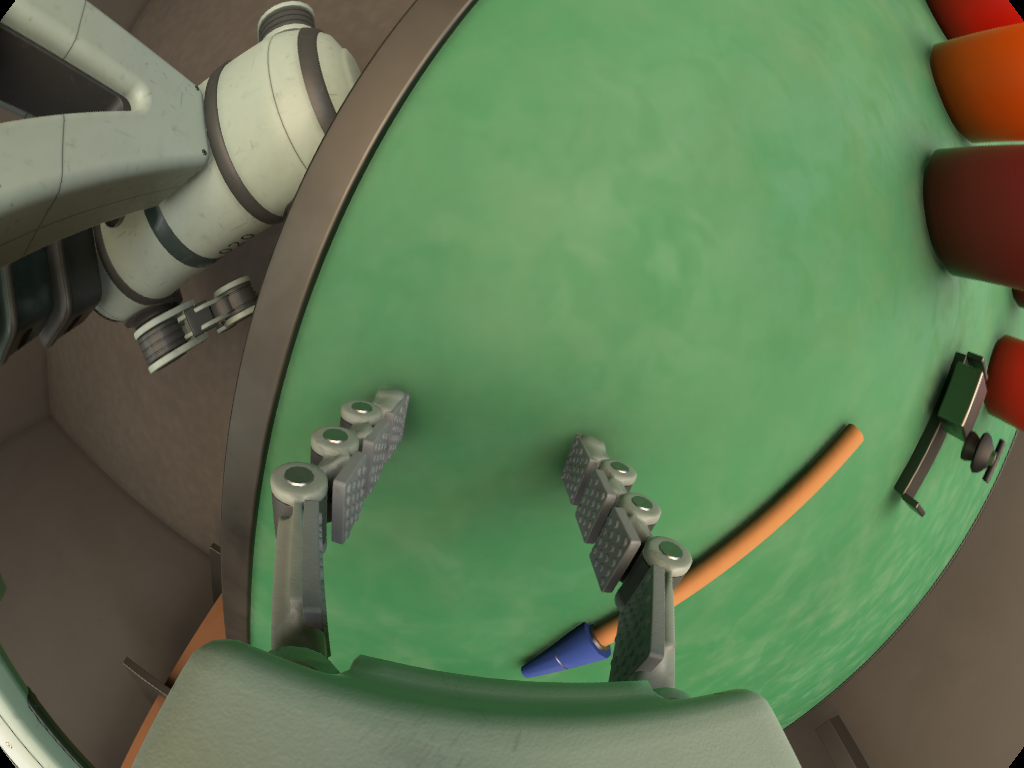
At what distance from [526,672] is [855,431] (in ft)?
0.86

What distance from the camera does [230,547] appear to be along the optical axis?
173mm

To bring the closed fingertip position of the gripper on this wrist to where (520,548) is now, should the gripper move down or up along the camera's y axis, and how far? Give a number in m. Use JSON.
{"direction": "down", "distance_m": 0.057}

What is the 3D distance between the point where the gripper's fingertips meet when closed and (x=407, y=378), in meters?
0.04

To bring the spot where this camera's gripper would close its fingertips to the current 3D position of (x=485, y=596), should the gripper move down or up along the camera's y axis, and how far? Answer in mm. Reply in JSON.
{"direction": "down", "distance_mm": 94}

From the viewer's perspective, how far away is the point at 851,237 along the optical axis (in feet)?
0.46

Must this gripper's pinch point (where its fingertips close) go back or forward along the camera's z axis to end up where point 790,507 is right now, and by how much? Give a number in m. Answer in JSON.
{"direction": "forward", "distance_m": 0.023}

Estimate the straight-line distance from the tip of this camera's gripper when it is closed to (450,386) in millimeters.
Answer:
32

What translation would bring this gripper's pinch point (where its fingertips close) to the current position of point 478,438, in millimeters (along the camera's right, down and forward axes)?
(-5, -4, 15)

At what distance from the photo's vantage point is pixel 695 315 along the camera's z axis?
0.15 metres

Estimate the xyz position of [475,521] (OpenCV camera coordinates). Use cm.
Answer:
(-1.8, 6.7, 17.5)

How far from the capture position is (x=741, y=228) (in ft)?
0.45

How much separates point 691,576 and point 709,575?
1.1 cm

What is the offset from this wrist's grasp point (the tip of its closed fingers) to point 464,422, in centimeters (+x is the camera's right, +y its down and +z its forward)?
(-1.1, -1.1, 1.3)

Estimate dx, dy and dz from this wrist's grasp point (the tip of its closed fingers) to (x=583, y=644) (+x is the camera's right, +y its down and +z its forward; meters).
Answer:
(0.053, 0.131, 0.043)

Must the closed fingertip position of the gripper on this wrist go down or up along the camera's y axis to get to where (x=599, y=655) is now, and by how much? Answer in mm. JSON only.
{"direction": "down", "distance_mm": 138}

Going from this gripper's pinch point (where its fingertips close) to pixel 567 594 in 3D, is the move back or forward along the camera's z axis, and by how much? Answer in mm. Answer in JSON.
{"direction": "forward", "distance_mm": 48}

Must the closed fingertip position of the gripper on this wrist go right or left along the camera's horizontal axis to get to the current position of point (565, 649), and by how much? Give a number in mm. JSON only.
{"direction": "right", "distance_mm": 43}

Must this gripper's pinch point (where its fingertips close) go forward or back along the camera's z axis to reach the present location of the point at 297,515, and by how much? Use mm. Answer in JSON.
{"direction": "back", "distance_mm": 77}
